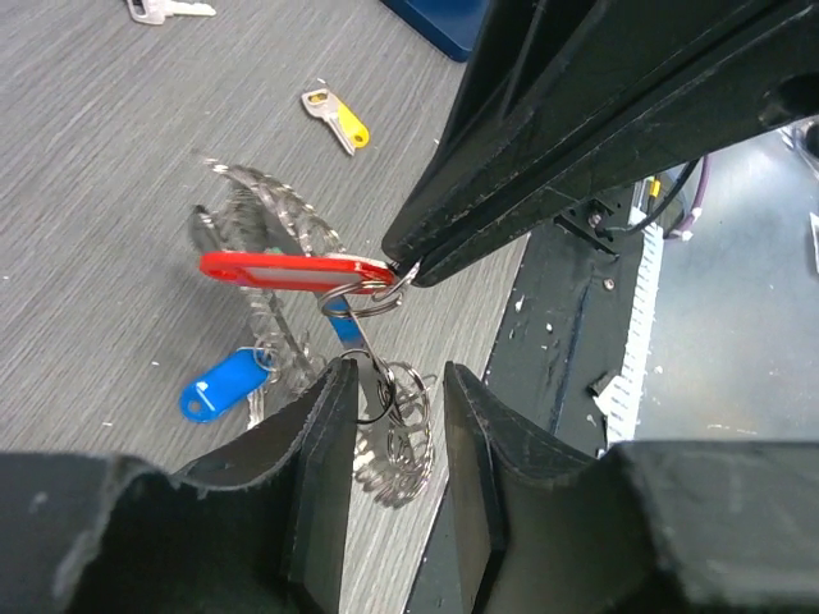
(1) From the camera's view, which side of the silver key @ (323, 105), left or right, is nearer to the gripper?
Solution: Right.
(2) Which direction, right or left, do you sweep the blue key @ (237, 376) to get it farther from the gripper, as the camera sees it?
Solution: Left.
